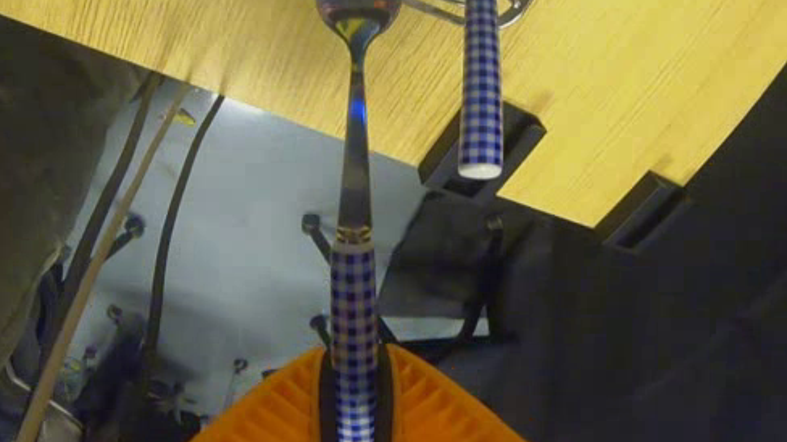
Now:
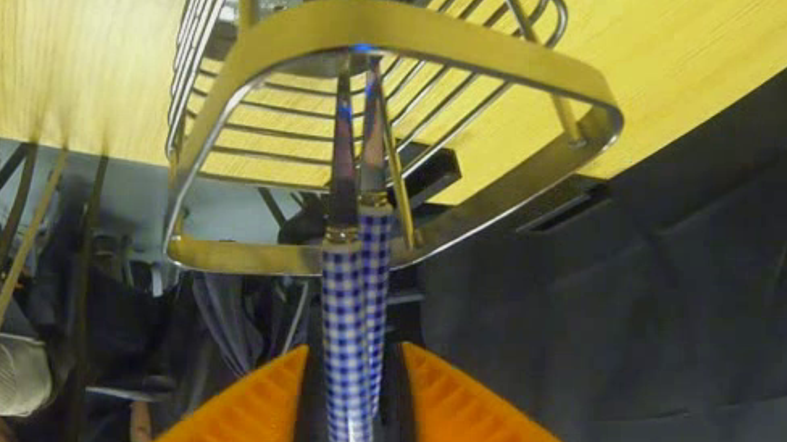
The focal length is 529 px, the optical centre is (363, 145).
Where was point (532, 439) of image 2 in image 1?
on the gripper
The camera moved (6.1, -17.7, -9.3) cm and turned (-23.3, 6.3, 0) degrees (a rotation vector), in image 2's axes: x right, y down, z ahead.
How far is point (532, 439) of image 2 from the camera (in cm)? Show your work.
Match in image 1: it moves with the camera, so can't triangulate
Estimated depth ≈ 8.5 cm
